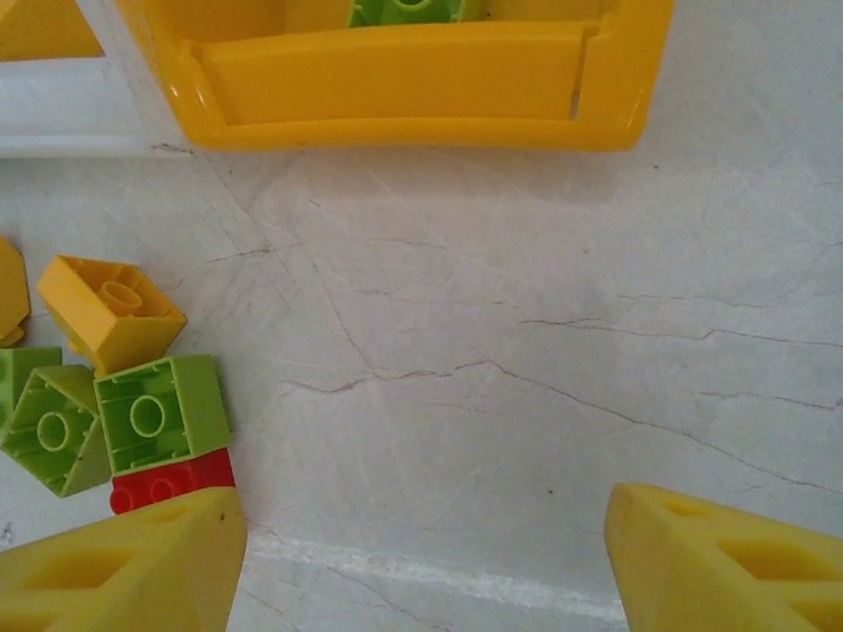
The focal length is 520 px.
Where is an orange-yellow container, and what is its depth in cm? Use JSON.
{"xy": [397, 78], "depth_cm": 12.0}
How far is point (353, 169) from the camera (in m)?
0.167
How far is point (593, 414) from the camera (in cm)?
14.7
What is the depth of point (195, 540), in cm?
7.5
